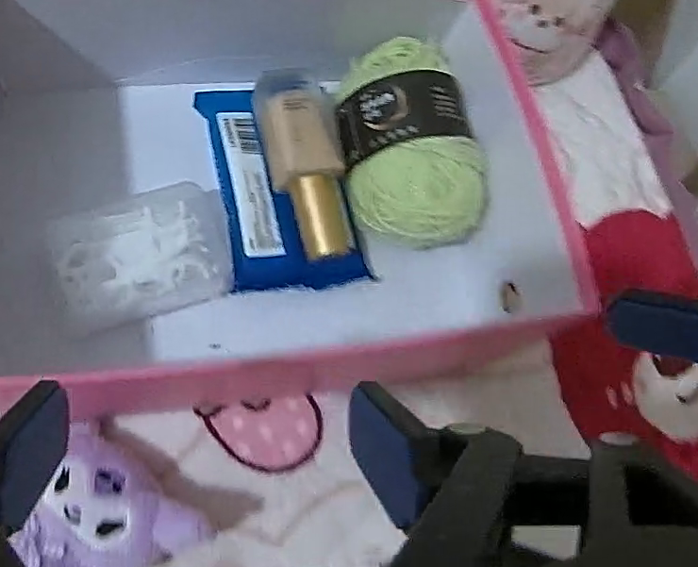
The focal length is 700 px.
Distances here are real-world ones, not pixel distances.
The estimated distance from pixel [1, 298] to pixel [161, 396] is 0.10 m.
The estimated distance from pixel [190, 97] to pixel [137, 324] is 0.15 m.
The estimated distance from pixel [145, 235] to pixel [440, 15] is 0.22 m.
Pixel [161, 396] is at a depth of 0.31 m.
